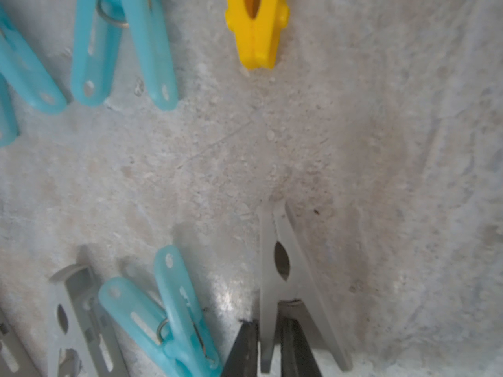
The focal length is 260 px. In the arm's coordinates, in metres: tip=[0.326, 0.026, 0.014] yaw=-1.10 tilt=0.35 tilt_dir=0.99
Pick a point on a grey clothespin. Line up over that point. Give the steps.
Grey clothespin: at (282, 257)
Spot straight below the gripper: (271, 330)
Gap right in the picture ≈ 0.003 m
Gap up in the picture ≈ 0.029 m
Picture right, in the arm's axes = (cos(yaw), sin(yaw)) = (cos(-1.10), sin(-1.10)) = (0.454, -0.891)
Picture up, in the arm's axes = (-sin(yaw), cos(yaw)) = (0.891, 0.454)
Move = gap right · picture right + gap up · picture up = 0.003 · (0.454, -0.891) + 0.029 · (0.891, 0.454) = (0.027, 0.010) m
Target = tip + move = (0.326, 0.026) + (0.027, 0.010) = (0.353, 0.036) m
Length of the move = √(0.027² + 0.010²) = 0.029 m
Lined up before moving (within 0.02 m)? 0.029 ≥ 0.02, so no
